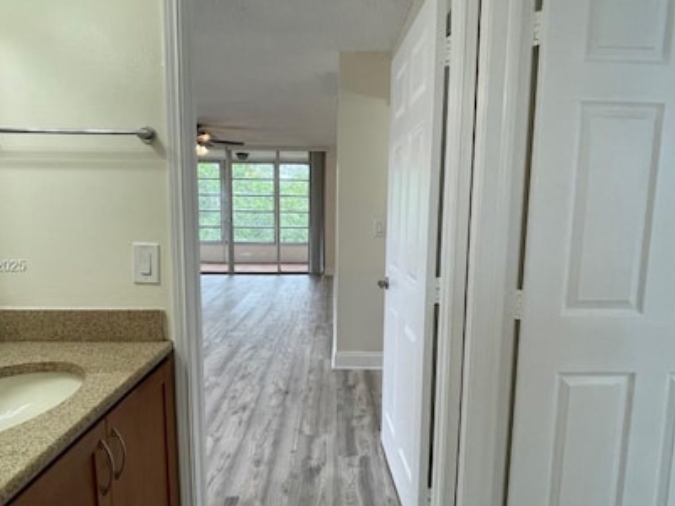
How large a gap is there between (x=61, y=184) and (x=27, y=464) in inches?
35.5

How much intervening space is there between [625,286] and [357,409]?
1945 mm

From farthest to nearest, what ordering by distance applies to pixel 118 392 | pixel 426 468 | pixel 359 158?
pixel 359 158 → pixel 426 468 → pixel 118 392

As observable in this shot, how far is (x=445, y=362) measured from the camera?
4.58ft

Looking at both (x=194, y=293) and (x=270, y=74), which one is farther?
(x=270, y=74)

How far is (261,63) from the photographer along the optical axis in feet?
10.2

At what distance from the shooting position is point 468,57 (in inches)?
50.5

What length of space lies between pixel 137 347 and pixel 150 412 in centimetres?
21

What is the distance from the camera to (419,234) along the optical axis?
158 cm

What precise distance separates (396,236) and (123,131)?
46.2 inches

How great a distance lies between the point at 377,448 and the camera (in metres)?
2.33

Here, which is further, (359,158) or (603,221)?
(359,158)

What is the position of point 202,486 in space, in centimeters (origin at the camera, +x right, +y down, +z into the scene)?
(-46, 81, 149)

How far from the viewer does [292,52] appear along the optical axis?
9.48 ft

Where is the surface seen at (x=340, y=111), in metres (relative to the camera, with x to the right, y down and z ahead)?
(0.04, -1.00, 3.12)

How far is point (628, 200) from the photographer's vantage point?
1.17 meters

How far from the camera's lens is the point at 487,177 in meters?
1.24

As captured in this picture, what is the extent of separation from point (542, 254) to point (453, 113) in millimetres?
508

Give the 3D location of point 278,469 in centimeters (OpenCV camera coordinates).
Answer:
(-29, 108, 214)

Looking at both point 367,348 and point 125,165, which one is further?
point 367,348

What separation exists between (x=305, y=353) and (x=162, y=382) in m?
2.55

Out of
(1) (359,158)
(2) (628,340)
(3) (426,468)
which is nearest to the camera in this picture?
(2) (628,340)

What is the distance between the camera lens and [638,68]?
115cm
